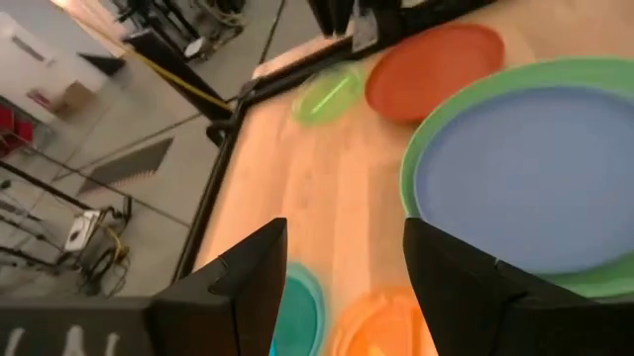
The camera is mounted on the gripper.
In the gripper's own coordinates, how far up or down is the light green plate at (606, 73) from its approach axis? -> 49 millimeters up
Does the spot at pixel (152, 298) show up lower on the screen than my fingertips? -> yes
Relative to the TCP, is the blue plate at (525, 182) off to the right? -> yes
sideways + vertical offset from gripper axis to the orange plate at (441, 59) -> 167 millimeters to the right and 63 millimeters up
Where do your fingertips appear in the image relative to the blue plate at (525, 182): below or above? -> below
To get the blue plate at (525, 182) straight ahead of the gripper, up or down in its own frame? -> down
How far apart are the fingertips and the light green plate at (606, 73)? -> 343 millimeters
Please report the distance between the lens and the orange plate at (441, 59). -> 469 millimeters
